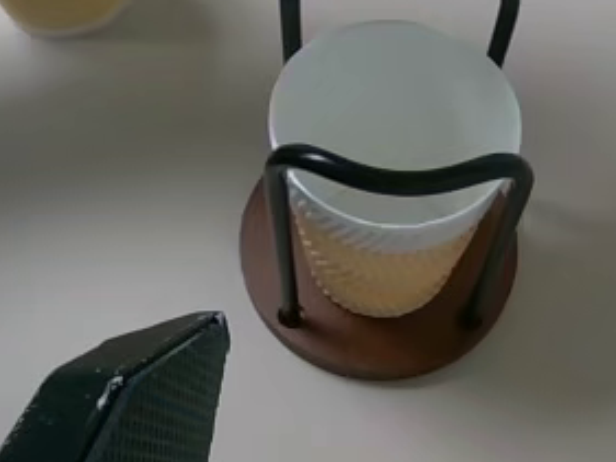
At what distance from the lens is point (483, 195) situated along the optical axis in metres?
0.247

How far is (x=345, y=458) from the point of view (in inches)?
11.73

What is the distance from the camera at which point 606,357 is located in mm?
306

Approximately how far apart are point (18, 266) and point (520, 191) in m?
0.196

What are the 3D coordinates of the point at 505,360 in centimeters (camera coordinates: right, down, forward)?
(7.2, 4.7, 31.1)

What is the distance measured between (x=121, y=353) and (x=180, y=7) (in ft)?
1.082

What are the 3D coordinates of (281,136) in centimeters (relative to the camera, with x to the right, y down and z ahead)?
(-0.7, -2.7, 25.0)

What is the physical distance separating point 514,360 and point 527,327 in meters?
0.014

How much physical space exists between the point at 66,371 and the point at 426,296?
236mm

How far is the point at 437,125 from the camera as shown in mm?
256

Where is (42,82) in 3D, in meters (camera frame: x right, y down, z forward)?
(-0.109, -0.062, 0.383)

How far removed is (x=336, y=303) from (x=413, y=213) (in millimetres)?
79

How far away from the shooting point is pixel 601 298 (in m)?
0.316

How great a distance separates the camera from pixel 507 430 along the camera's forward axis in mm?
299

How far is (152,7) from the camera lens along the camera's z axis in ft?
1.292

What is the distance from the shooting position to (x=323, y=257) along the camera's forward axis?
28.2 cm

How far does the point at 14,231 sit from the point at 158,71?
8.9cm

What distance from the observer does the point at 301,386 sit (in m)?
0.311
